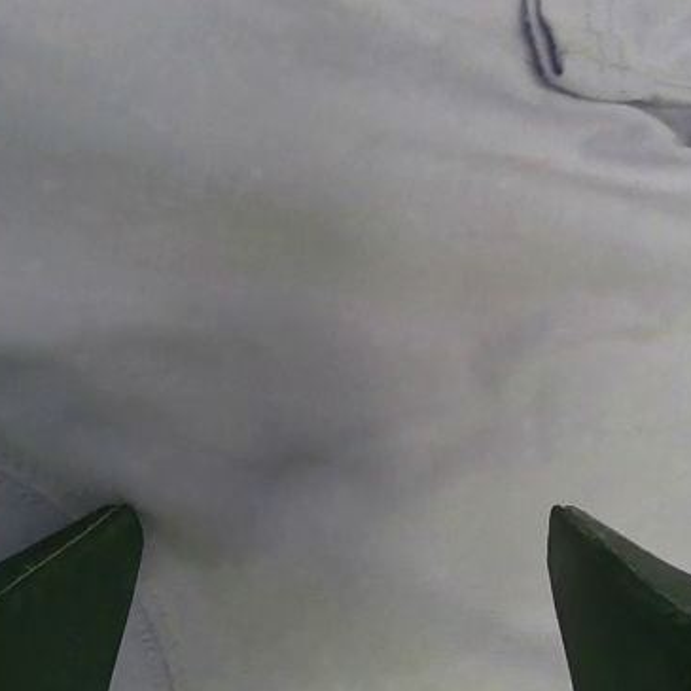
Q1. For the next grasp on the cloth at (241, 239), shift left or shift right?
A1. left

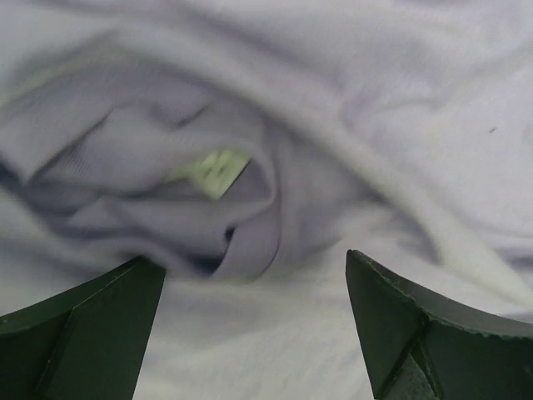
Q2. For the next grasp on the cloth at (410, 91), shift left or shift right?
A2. right

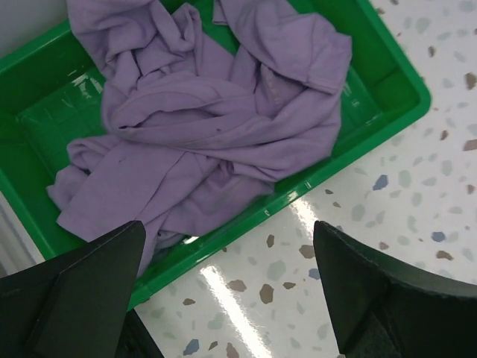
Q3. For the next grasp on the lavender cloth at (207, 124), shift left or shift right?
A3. left

